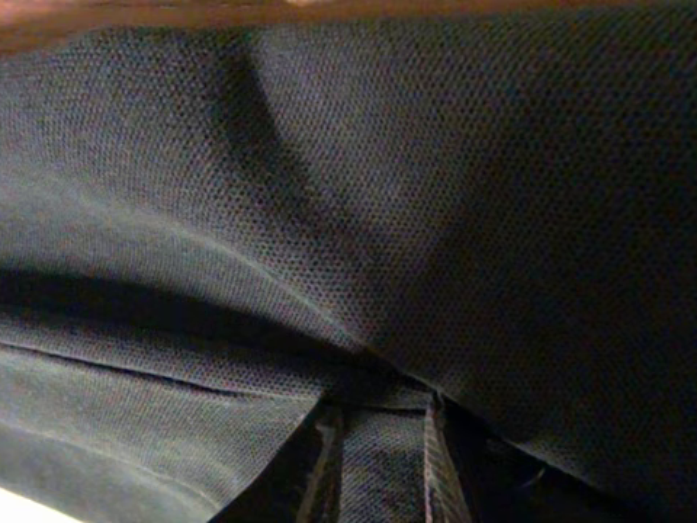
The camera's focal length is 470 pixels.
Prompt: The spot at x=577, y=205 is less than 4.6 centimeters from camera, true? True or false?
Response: False.

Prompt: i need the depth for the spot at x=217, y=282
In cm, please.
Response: 10.2 centimeters.

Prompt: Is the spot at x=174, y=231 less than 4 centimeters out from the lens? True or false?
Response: False.

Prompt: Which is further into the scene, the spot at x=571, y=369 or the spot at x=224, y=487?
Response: The spot at x=224, y=487.

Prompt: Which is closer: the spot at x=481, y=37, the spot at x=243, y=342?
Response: The spot at x=481, y=37.

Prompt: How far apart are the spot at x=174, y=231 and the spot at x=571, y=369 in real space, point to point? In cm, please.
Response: 7.6 centimeters.

